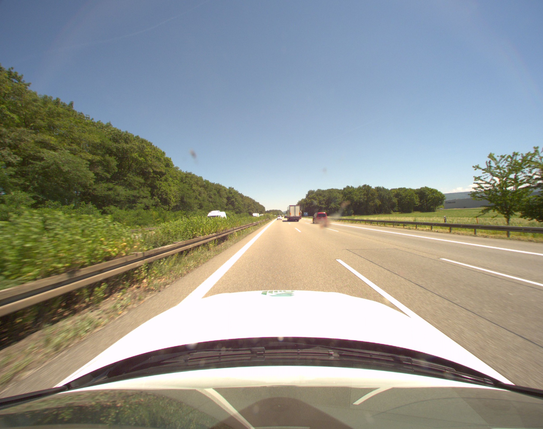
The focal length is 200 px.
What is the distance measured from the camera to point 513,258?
657 centimetres

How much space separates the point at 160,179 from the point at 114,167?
618 inches

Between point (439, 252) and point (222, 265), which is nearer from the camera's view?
point (222, 265)

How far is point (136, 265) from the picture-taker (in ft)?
14.8

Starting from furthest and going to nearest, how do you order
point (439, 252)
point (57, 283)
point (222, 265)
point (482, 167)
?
point (482, 167), point (439, 252), point (222, 265), point (57, 283)

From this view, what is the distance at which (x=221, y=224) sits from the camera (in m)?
11.0

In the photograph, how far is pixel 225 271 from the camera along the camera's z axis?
5.63 metres

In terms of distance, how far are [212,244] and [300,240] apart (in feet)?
16.8

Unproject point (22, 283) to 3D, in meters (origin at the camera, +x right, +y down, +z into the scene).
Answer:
(-3.17, 0.86, 2.54)

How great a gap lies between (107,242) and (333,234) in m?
14.1

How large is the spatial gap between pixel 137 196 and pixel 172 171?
2606 cm

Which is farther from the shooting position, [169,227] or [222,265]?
[169,227]

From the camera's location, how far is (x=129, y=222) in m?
34.1

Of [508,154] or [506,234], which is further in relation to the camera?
[508,154]

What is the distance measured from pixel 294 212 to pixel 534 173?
36291 mm

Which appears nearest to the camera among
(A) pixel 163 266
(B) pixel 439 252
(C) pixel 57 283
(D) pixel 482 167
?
(C) pixel 57 283

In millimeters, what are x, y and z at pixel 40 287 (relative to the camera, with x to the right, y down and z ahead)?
(-3112, 974, 2696)

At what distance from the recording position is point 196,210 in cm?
6610

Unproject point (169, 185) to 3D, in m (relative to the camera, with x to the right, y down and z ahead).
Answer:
(-28.45, -7.48, 54.44)

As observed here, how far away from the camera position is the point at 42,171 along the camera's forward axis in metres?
25.6

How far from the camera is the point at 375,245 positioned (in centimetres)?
992

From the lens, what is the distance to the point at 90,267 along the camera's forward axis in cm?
338

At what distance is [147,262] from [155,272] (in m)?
0.31
